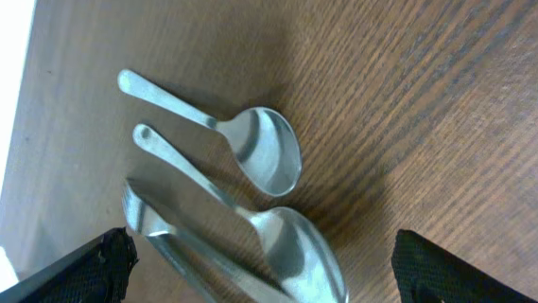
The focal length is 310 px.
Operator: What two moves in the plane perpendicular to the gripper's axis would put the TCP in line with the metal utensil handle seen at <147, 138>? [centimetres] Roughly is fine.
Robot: Left: 9cm, down: 3cm
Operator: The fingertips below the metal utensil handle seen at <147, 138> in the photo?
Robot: Yes
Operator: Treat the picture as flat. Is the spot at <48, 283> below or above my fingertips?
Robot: Below
